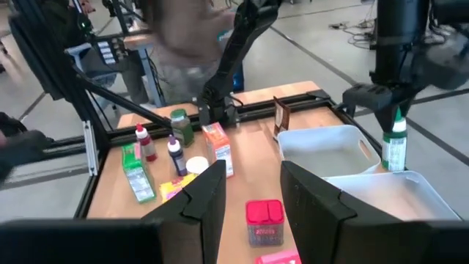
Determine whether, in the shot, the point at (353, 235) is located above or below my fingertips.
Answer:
below
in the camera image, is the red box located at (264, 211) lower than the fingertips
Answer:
yes
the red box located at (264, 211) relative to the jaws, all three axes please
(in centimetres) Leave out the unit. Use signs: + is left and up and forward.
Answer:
-4.4, -22.3, 24.3
